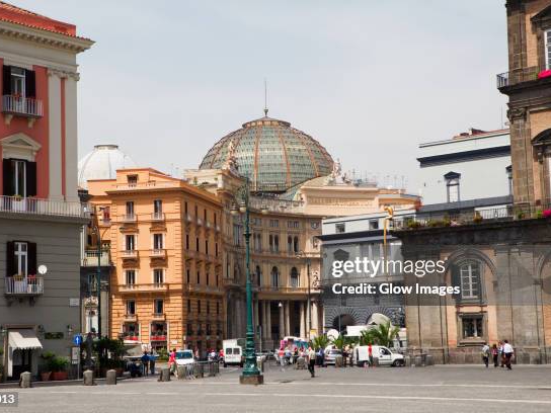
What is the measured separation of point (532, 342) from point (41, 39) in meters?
33.5

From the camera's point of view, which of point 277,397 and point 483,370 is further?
point 483,370

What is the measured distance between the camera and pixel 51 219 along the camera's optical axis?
5548 cm

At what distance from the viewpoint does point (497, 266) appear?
226ft

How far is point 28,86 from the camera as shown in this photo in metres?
56.2

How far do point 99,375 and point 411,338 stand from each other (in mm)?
22267

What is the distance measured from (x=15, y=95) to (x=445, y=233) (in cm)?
2962

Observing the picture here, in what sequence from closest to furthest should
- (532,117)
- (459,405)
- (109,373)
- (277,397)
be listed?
(459,405) < (277,397) < (109,373) < (532,117)

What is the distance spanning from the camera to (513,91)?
6702 cm

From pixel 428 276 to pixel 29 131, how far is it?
29405mm

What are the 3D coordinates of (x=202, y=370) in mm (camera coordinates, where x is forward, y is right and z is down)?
(62680, -4145, 9290)

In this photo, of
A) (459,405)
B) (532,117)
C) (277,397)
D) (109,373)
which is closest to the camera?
(459,405)

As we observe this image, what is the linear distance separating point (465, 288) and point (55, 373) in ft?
93.4

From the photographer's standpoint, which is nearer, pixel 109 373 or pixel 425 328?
pixel 109 373

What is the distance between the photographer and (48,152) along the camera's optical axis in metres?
56.4

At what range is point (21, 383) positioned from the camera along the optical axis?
49607mm

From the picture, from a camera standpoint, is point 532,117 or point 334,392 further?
point 532,117

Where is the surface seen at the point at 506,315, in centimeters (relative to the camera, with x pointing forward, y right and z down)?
(6789, 1411, 664)

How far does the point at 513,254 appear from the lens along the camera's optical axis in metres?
67.7

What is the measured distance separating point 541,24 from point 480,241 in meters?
13.7

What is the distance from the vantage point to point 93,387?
5011 centimetres

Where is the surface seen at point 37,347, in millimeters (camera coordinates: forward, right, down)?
(54074, -11582, 6890)

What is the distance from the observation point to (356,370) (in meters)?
66.9
